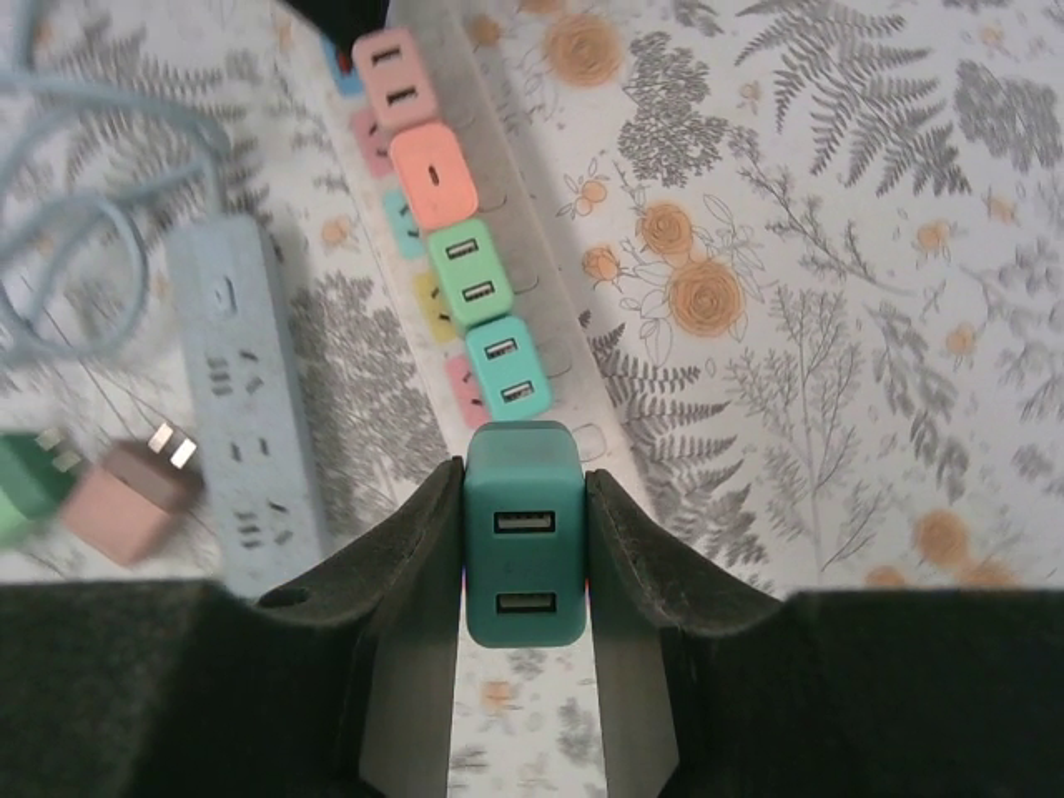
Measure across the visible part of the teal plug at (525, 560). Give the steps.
True size ≈ 5.2 cm
Endpoints: (522, 423), (527, 646)
Size in pixels = √((527 - 522)² + (646 - 423)²) = 223 px
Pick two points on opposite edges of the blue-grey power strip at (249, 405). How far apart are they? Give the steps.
True size ≈ 4.6 cm
Endpoints: (196, 415), (301, 396)
Size in pixels = √((301 - 196)² + (415 - 396)²) = 107 px
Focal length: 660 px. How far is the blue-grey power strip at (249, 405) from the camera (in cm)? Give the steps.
Depth = focal length × true size / size in pixels = 660 × 4.6 / 107 = 28.4 cm
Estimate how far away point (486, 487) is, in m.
0.14
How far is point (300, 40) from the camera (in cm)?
33.9
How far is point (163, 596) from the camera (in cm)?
3.4
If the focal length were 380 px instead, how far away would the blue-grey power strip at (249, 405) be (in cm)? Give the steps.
Depth = focal length × true size / size in pixels = 380 × 4.6 / 107 = 16.3 cm
